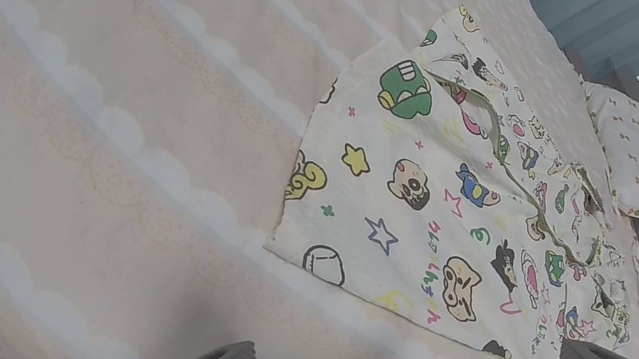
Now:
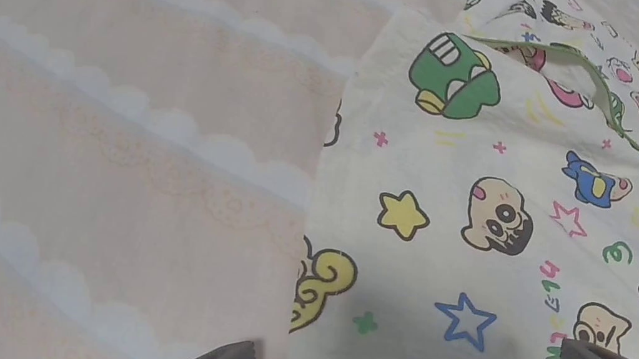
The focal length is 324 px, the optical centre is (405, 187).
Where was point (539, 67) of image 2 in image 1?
[459, 102]
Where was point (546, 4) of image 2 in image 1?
[479, 61]
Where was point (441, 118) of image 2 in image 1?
[389, 112]
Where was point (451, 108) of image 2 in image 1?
[398, 108]
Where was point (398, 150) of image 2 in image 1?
[359, 121]
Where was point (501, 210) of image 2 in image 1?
[412, 181]
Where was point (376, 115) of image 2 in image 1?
[353, 95]
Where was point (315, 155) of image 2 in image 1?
[311, 106]
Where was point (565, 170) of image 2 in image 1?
[457, 173]
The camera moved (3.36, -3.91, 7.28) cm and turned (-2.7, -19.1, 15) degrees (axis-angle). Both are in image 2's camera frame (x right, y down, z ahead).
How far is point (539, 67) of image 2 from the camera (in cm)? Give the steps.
Match in image 1: (459, 102)
Lens distortion: too large to triangulate
Estimated depth ≈ 19.0 cm
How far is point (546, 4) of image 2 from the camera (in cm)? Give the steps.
Match in image 1: (479, 61)
Lens distortion: too large to triangulate
Estimated depth ≈ 29.7 cm
